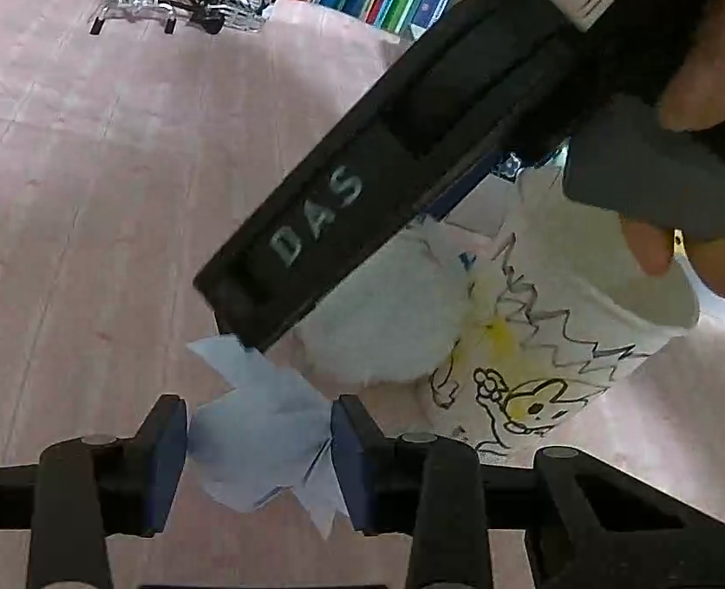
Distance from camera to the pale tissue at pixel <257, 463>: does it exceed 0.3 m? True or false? False
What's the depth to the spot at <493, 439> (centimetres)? Somewhere near 22.9 cm.
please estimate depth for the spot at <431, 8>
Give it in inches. Its depth is about 22.7 in.
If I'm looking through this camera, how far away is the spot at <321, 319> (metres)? 0.210 m.
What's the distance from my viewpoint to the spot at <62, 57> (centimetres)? The depth is 31.5 cm.
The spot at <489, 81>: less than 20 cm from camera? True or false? True
